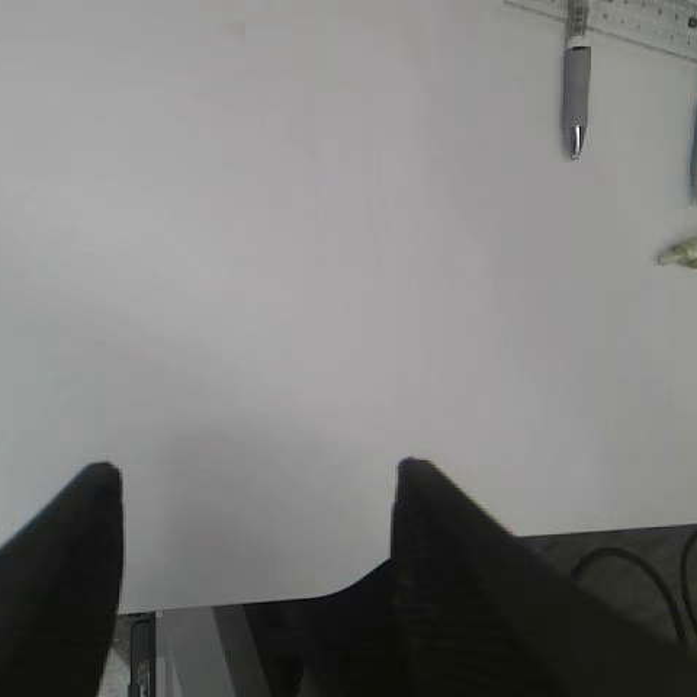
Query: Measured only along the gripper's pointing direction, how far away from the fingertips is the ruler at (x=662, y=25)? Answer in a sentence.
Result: The remaining forward travel before the fingers are even with the ruler at (x=662, y=25) is 309mm.
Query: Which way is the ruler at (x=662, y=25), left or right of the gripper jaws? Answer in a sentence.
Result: Measured against the claw, the ruler at (x=662, y=25) lies right.
